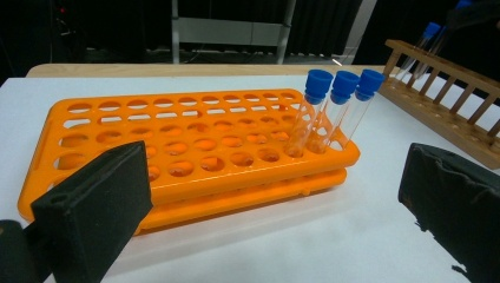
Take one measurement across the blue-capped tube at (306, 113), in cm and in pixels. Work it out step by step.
Physical size ≈ 1.4 cm
Endpoints: (297, 110), (316, 116)
Size in the image = √((316 - 297)² + (116 - 110)²) = 20 px
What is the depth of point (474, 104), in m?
0.492
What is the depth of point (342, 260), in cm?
19.1
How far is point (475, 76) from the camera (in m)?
0.340
